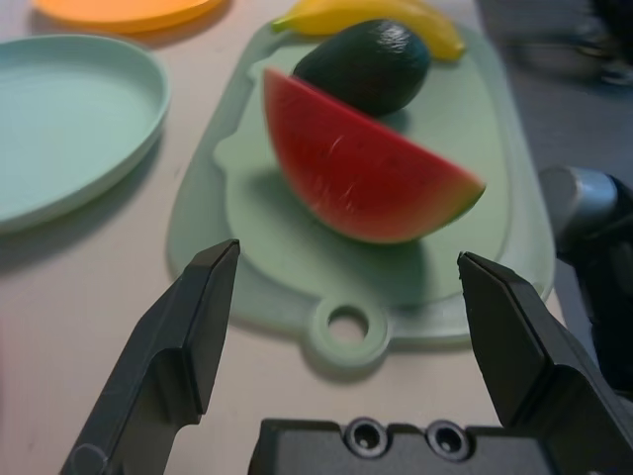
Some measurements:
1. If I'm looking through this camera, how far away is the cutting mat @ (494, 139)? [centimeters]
It's roughly 26.5 centimeters from the lens.
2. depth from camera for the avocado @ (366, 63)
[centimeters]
Roughly 24.7 centimeters.
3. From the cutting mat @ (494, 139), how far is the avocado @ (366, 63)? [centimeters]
Best guess: 10.1 centimeters.
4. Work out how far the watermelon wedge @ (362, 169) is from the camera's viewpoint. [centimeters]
18.1 centimeters from the camera.
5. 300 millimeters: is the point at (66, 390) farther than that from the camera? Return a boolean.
False
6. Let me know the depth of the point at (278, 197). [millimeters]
233 millimeters, roughly.
